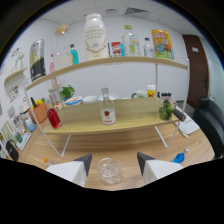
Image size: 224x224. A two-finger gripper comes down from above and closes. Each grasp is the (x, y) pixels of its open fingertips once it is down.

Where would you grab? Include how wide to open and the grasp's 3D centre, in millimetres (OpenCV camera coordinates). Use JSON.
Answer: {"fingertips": [[95, 177], [123, 168]], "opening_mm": 90, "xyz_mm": [-6, 183, 216]}

